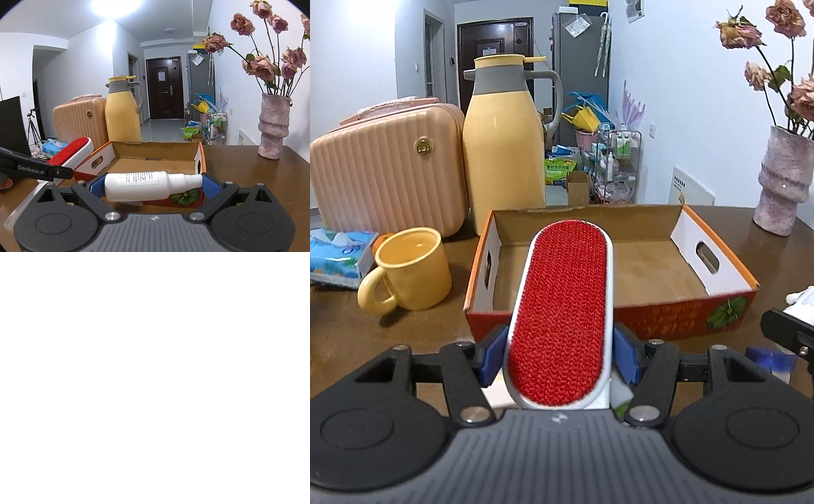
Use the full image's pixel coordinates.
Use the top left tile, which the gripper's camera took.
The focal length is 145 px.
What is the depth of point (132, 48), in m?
3.396
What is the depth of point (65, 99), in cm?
300.1
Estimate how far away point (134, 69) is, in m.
3.897
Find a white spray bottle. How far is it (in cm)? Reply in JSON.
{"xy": [139, 186], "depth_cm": 11.2}
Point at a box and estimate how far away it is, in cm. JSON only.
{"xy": [155, 155], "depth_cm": 51.0}
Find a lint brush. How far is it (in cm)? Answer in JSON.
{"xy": [73, 153], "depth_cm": 21.4}
